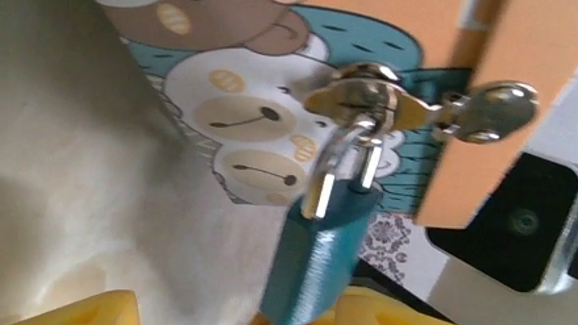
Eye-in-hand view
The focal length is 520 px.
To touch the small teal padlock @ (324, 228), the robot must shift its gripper 1.6 cm to the right, 1.4 cm up and 0.8 cm forward.
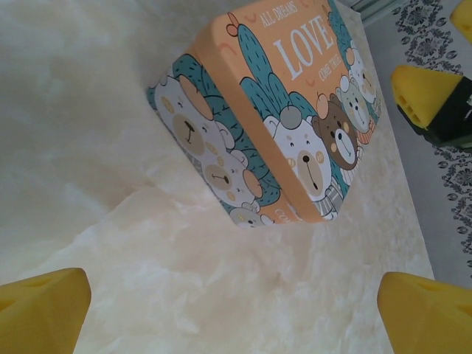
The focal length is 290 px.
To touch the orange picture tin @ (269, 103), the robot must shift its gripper 1.9 cm to the right, 4.1 cm up and 8.6 cm forward.
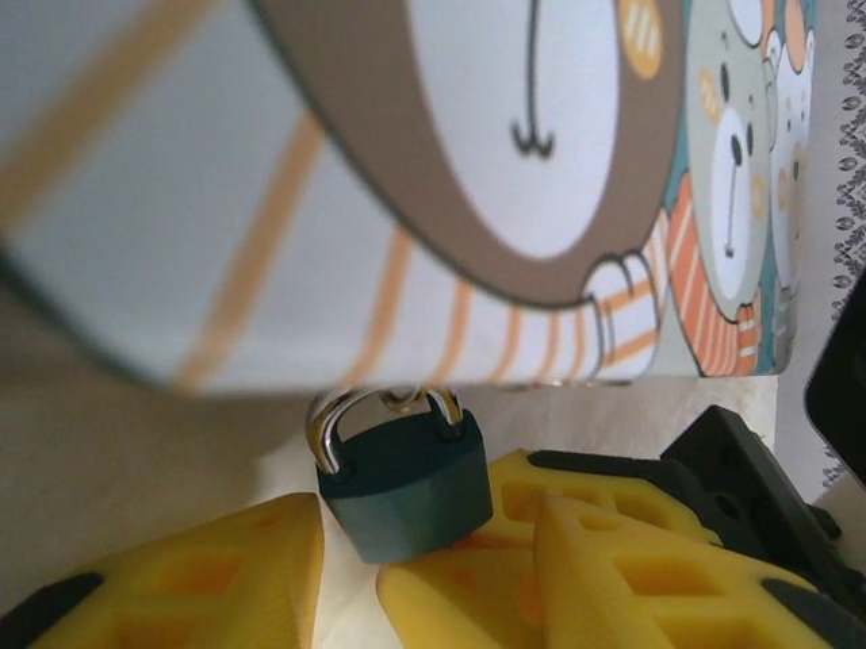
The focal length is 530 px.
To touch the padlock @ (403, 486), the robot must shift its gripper 0.4 cm to the left, 1.4 cm up and 0.6 cm back.
